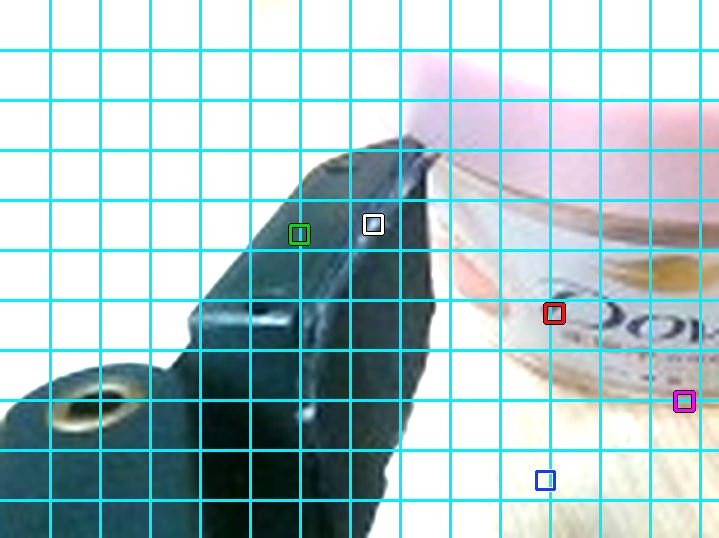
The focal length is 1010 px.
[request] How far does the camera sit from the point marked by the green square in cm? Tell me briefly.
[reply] That's 7.8 cm.
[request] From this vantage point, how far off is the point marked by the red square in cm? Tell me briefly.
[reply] Roughly 10.0 cm.
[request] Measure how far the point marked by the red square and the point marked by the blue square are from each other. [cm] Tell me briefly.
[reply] roughly 4.1 cm
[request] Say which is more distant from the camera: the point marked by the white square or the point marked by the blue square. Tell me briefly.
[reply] The point marked by the blue square, by depth.
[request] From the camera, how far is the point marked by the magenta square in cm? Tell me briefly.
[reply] Approximately 12.9 cm.
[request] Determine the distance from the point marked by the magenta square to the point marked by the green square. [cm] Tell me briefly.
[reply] That's roughly 7.2 cm.
